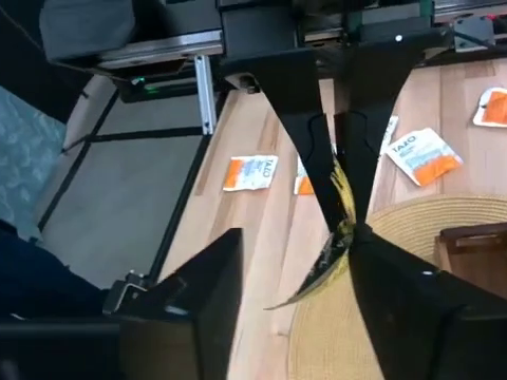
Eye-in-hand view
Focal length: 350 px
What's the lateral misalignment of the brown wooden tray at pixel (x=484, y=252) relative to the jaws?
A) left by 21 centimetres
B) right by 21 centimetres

B

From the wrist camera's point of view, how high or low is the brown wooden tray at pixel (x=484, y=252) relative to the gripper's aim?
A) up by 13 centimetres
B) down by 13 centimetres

B

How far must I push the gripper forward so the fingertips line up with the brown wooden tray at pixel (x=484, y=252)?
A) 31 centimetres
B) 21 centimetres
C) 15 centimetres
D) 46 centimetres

B

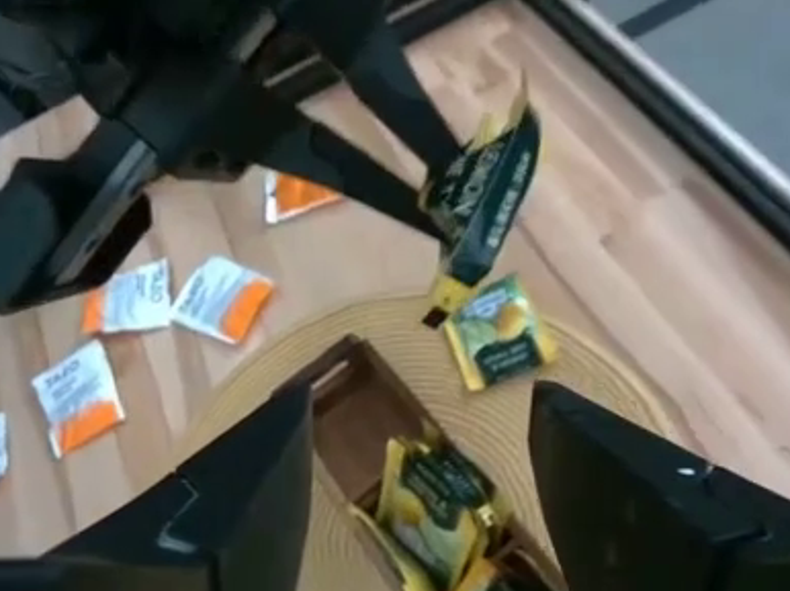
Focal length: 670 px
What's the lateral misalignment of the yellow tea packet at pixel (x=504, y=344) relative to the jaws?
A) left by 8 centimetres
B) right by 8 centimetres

B

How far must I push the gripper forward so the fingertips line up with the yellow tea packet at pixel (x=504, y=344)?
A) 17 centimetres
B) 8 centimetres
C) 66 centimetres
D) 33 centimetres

D

